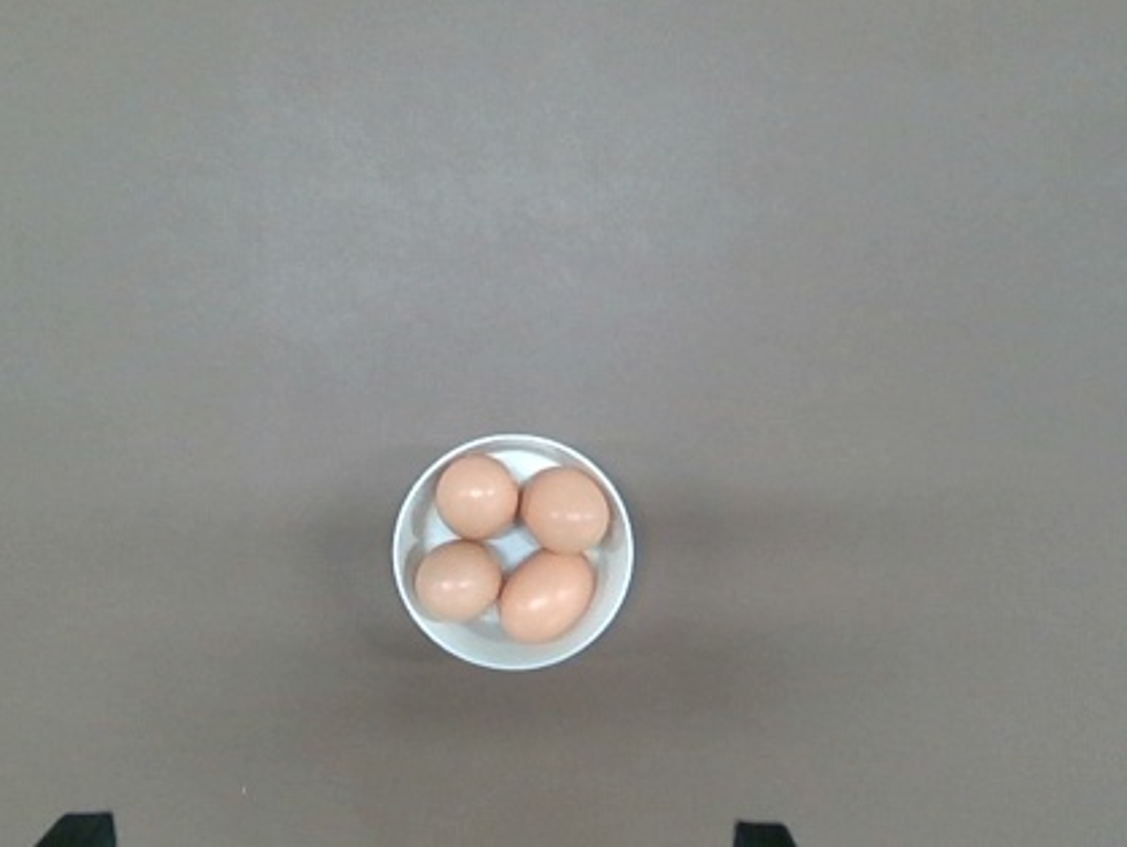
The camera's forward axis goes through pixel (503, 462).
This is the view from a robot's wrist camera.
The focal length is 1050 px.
1. What are the coordinates, in m, of the egg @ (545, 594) in a camera-centered frame with axes x right, y down, z forward?
[0.021, 0.065, 0.519]
